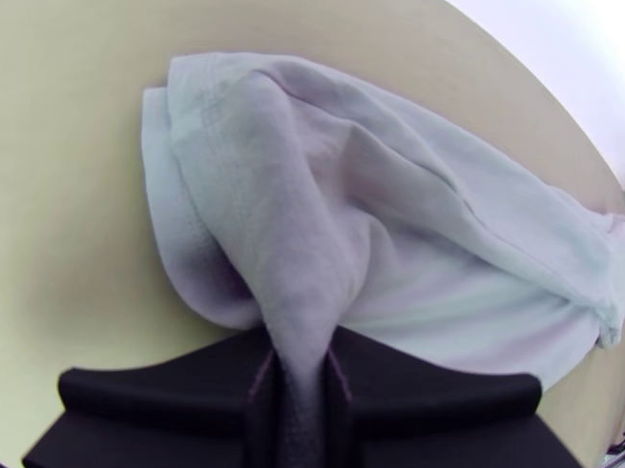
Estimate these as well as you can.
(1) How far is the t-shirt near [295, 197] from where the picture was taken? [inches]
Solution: 4.1in
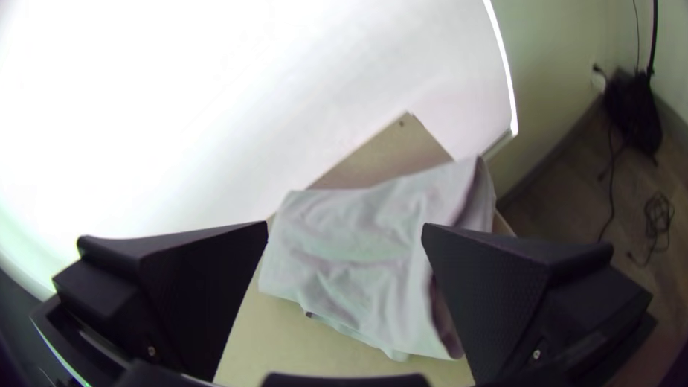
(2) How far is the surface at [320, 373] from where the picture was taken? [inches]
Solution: 10.6in
